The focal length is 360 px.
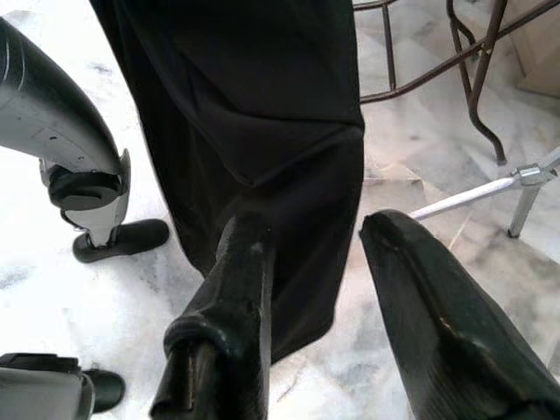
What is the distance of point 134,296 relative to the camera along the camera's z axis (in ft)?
2.376

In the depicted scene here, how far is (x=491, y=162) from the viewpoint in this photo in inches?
42.97

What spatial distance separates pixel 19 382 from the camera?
11.27 inches

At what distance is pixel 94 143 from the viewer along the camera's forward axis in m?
0.393

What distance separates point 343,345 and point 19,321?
0.651 meters

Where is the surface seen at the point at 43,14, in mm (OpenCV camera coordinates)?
(-667, -537, 973)

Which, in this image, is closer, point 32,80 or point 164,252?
point 32,80

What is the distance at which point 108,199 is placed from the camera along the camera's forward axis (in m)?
0.478

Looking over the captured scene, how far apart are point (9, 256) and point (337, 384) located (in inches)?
28.56

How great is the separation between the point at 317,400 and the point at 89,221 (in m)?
0.555

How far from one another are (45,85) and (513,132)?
1336mm

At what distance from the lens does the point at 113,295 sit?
71.7 centimetres

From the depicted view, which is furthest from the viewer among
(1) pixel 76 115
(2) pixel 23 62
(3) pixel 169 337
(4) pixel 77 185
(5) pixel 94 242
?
(5) pixel 94 242

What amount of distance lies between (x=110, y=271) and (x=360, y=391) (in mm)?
585

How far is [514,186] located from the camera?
2.356 ft

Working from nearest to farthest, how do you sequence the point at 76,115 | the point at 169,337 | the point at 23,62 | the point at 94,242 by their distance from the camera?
the point at 169,337
the point at 23,62
the point at 76,115
the point at 94,242

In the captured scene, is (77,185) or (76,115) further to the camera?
(77,185)

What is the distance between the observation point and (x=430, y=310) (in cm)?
6.2

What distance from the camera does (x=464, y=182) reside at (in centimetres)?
103.2

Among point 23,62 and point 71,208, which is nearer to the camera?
point 23,62

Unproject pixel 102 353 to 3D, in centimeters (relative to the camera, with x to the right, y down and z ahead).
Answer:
(-34.6, 28.4, 67.1)

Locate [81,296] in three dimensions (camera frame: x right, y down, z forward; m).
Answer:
(-0.405, 0.182, 0.704)

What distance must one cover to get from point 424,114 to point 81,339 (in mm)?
1106
